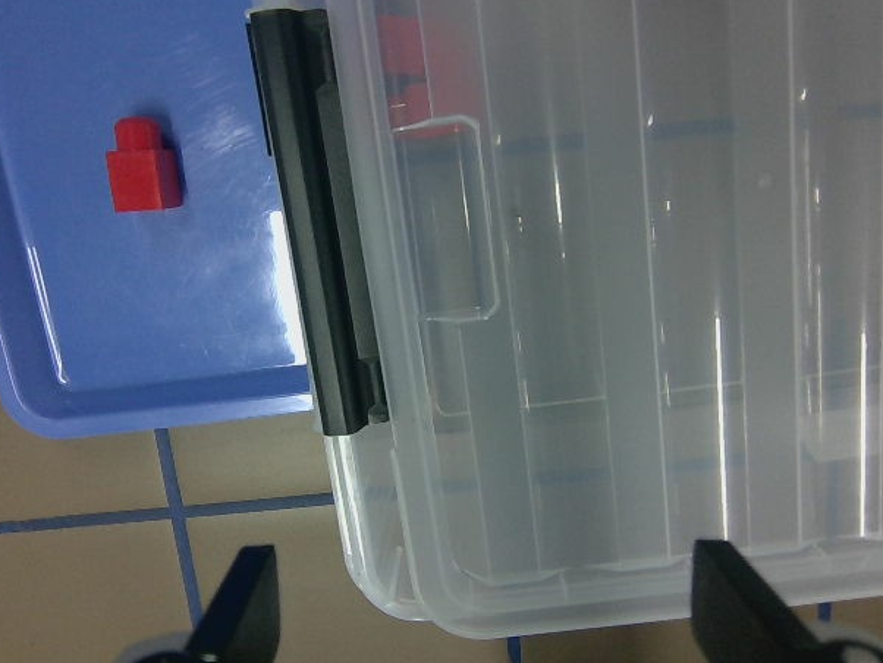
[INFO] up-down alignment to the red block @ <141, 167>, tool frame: 12 cm up.
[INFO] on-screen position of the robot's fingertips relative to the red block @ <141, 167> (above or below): Below.
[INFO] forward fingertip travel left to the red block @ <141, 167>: 27 cm.
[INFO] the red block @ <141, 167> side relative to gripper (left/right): Left.
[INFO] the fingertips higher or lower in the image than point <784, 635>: Higher.
